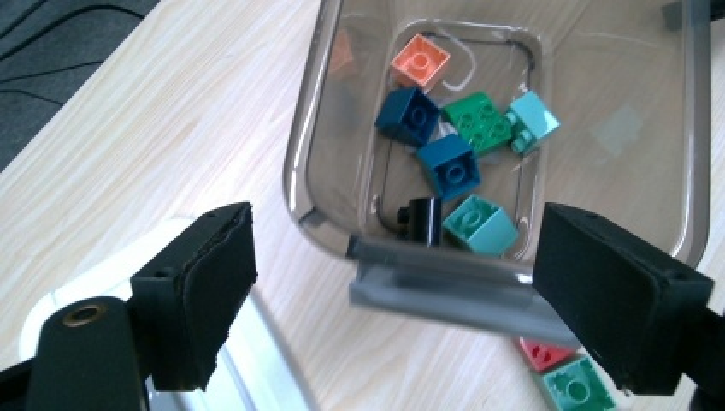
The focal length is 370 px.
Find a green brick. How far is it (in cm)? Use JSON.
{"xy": [481, 125], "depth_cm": 26.4}
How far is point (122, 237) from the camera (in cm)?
29.5
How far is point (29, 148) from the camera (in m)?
0.323
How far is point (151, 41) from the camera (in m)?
0.337
